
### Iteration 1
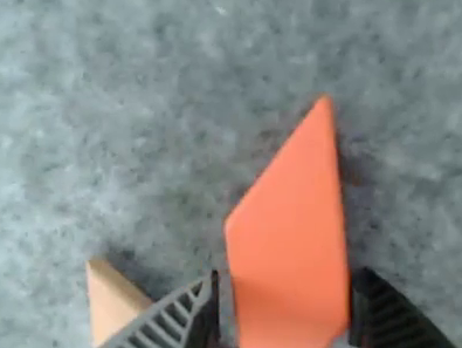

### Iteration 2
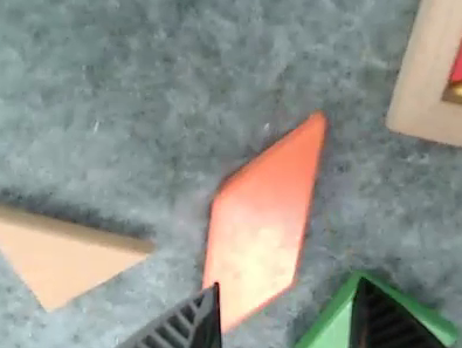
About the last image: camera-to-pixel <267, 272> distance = 0.138 m
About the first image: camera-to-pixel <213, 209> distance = 0.111 m
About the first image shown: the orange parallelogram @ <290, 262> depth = 0.102 m
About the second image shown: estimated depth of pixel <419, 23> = 0.116 m
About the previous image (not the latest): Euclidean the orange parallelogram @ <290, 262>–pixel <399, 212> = 0.026 m
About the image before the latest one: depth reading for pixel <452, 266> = 0.110 m
